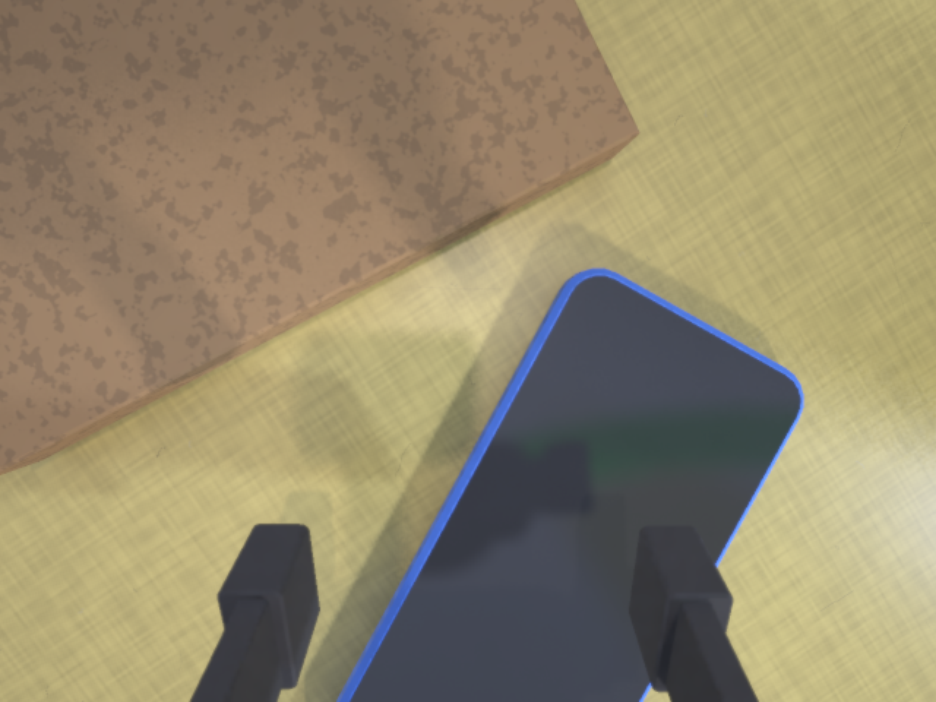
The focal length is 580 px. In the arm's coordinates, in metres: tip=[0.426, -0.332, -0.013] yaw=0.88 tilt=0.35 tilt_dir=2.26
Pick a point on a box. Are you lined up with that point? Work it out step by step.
Box: at (253, 174)
Going straight down, the gripper lands at: (465, 515)
Offset right in the image ≈ -0.048 m
Offset up in the image ≈ 0.081 m
Image right, in the arm's axes = (cos(yaw), sin(yaw)) = (cos(0.88), sin(0.88)) = (0.637, 0.771)
Image up, in the arm's axes = (-sin(yaw), cos(yaw)) = (-0.771, 0.637)
Move = offset right × image right + offset up × image up = -0.048 × (0.637, 0.771) + 0.081 × (-0.771, 0.637) = (-0.093, 0.015) m
New position = tip + move = (0.426, -0.332) + (-0.093, 0.015) = (0.333, -0.317) m
Distance to move = √((-0.093)² + 0.015²) = 0.094 m
Lined up (within 0.02 m)? 0.094 ≥ 0.02, so no
